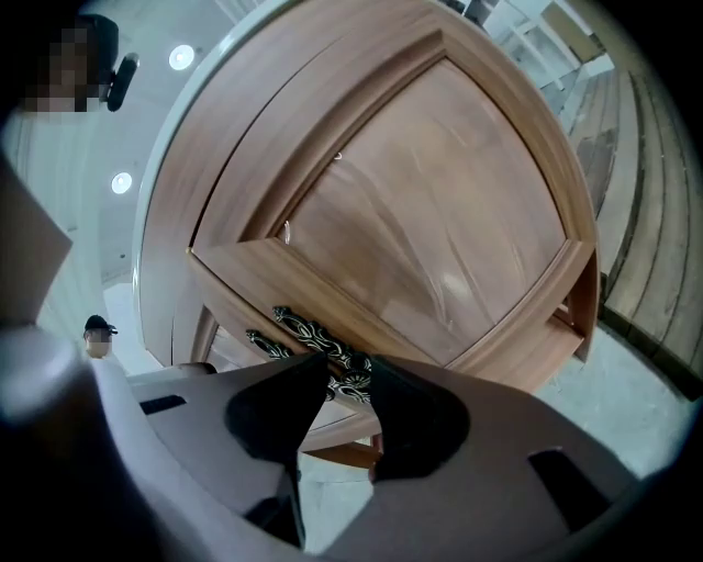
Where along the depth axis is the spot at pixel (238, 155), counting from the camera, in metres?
0.09 metres
